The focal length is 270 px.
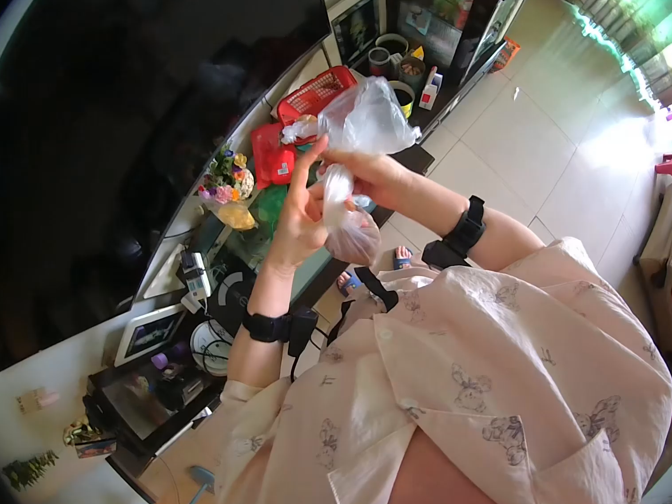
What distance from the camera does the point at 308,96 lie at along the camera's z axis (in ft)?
2.71

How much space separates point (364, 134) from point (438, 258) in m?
0.19

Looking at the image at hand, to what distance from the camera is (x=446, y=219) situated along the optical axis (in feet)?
1.07

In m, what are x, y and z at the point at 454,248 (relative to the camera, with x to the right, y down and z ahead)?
(0.156, -0.004, 0.336)

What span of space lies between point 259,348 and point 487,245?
0.32 metres

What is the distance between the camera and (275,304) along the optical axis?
1.121 feet

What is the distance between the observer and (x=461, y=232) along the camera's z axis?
31.9 centimetres

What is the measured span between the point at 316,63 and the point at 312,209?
2.500ft

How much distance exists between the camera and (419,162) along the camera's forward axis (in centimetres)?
98.6

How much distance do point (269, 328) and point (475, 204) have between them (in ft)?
1.03

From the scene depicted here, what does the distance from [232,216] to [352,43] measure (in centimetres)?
80.2

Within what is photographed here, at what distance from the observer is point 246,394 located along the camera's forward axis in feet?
1.00

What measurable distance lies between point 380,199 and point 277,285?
183mm

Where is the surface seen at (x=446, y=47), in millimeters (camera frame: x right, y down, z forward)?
(419, -793, 770)

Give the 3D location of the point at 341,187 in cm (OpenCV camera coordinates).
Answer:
(0.7, -7.9, 33.1)

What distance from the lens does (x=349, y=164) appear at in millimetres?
344

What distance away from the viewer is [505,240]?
0.28m

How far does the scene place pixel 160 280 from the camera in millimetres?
972
